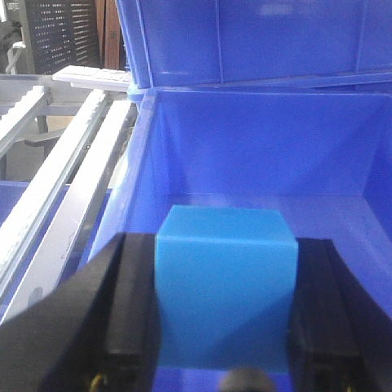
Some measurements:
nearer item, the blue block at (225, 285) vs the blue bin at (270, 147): The blue block.
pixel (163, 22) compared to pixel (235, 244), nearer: Pixel (235, 244).
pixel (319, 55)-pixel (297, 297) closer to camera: Pixel (297, 297).
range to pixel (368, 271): 49.1 cm.
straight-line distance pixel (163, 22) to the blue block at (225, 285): 48.6 cm.
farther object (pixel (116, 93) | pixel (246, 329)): Pixel (116, 93).
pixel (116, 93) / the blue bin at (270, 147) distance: 51.0 cm.
